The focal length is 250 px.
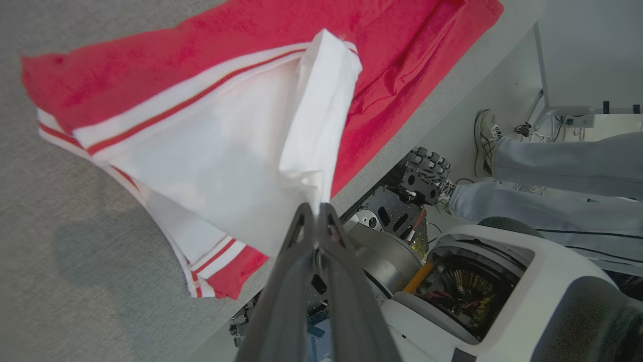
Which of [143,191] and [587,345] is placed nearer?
[143,191]

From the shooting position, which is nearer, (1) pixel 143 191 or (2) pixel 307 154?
(2) pixel 307 154

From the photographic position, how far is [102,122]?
0.120 m

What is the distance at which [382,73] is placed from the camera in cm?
22.7

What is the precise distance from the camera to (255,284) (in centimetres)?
22.3

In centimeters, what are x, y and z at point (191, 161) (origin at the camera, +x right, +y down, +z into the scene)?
(-7.1, -0.8, 13.6)

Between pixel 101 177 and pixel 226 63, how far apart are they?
0.099m

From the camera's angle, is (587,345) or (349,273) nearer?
(349,273)

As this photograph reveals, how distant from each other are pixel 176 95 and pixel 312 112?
7.6 cm

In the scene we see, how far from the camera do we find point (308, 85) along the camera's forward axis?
0.127m

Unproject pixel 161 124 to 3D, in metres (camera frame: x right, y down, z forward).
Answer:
(-0.085, -0.027, 0.130)

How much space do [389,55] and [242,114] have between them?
6.19 inches

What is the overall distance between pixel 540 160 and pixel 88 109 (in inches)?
43.68

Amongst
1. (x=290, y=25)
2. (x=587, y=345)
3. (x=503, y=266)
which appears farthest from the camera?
(x=503, y=266)

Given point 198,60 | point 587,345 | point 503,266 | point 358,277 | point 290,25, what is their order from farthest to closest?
1. point 503,266
2. point 587,345
3. point 290,25
4. point 198,60
5. point 358,277

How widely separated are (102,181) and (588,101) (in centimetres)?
158.7

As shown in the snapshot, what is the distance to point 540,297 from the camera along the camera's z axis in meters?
0.224

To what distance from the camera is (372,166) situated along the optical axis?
0.887ft

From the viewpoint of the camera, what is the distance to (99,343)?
0.161 m

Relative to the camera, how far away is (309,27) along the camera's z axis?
0.181 m

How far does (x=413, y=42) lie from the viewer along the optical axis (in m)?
0.239

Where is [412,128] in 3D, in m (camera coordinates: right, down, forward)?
(0.110, -0.056, 0.293)

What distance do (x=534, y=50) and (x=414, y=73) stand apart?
1.238 meters
